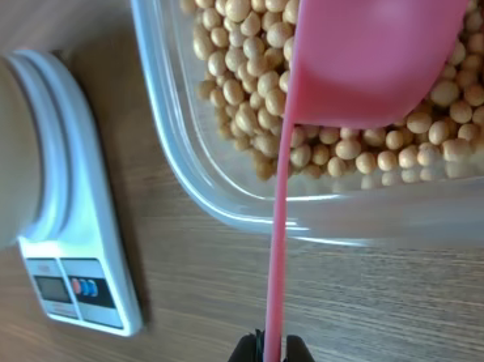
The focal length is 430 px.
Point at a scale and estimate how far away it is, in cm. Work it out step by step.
Pixel: (69, 242)
Endpoints: (24, 51), (91, 329)
Apparent size = √((91 - 24)² + (329 - 51)²) = 286 px
True size ≈ 21.2 cm
Depth = focal length × true size / apparent size = 430 × 21.2 / 286 = 31.9 cm
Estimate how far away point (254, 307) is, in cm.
22.9
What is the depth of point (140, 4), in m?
0.129
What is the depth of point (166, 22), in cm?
13.1
